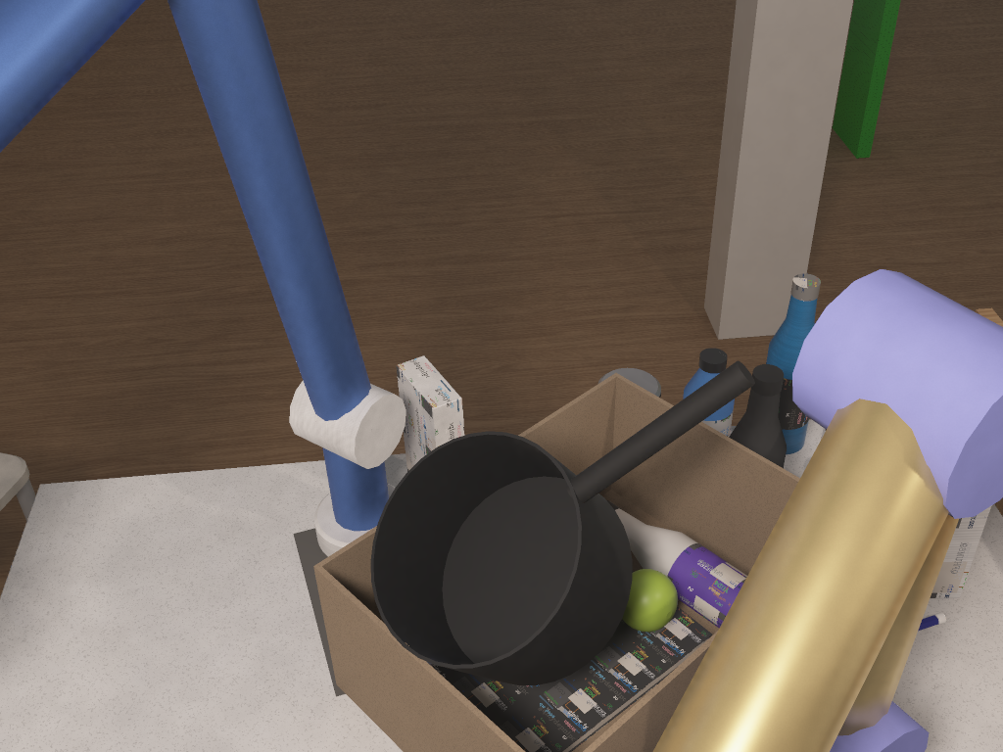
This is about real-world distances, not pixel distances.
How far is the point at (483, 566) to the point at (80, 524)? 52.9 cm.
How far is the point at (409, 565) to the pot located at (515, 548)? 9.9 cm.
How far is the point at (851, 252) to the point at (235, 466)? 182.5 cm.
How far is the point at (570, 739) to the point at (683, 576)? 20.7 cm.
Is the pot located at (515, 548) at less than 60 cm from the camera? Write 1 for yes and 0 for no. 0
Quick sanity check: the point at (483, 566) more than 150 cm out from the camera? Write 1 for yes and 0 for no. 0
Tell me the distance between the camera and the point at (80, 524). 125.3 cm.
